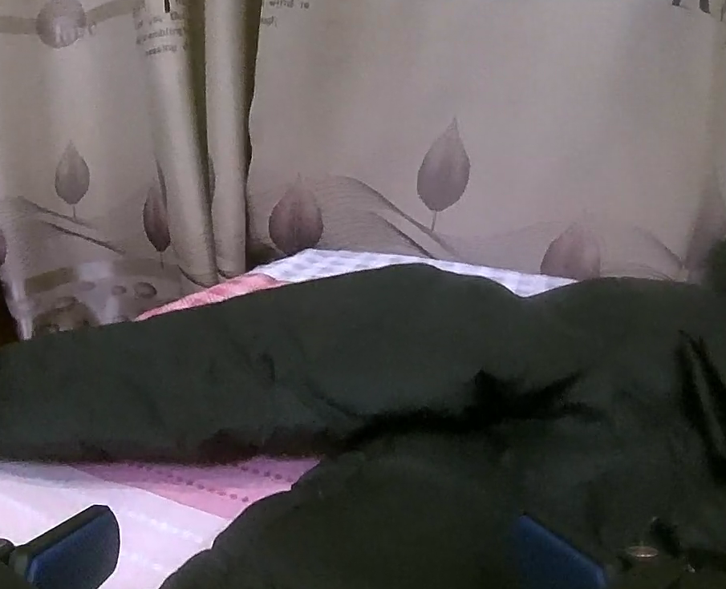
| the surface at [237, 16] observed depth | 52.5 cm |
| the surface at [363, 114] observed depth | 56.2 cm |
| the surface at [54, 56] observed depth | 69.5 cm |
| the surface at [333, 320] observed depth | 29.4 cm |
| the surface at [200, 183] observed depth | 58.7 cm |
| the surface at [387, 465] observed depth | 20.8 cm |
